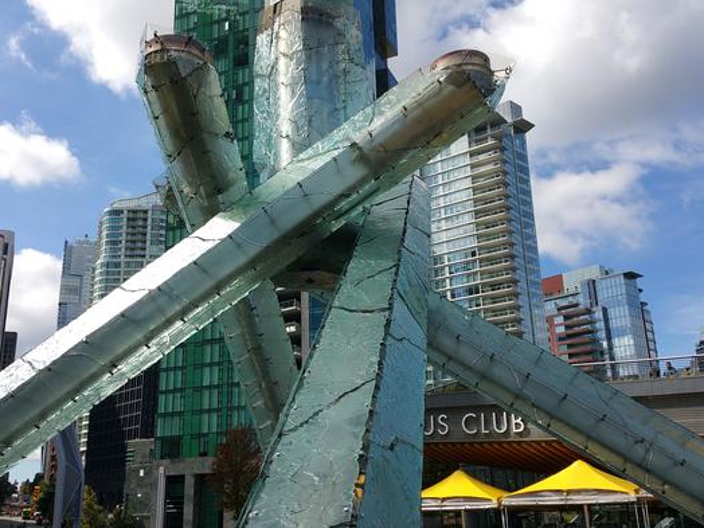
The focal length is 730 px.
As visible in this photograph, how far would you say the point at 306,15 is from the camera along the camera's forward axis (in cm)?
1514

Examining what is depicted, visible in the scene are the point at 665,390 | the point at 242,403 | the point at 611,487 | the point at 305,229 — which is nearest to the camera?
the point at 305,229

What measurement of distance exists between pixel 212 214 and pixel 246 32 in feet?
228

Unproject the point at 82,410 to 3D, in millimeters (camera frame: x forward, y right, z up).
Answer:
(10907, -4108, -2234)

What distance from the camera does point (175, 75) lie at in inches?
444

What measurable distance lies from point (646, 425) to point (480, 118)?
6.33 m

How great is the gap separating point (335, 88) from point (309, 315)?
58.1 meters

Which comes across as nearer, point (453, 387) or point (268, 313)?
point (268, 313)

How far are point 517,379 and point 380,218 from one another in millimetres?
3834

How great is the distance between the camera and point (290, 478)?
6996 millimetres

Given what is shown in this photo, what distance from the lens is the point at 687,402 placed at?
24189 mm

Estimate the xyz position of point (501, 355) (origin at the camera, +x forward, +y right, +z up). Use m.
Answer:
(13.20, 2.69, -1.64)

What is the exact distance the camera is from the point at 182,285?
10.3m

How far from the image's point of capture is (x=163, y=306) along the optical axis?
10.2 meters

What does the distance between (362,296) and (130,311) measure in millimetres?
3209

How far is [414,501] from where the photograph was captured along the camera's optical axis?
746cm

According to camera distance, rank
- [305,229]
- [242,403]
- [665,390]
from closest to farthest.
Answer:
[305,229] < [665,390] < [242,403]

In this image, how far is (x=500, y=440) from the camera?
86.4 feet

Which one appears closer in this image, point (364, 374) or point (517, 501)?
point (364, 374)

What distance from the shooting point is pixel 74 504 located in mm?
30883

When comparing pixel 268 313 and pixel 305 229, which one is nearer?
pixel 305 229

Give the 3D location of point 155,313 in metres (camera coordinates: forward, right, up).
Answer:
(10.09, -2.77, -0.70)

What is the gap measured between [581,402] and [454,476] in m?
10.4
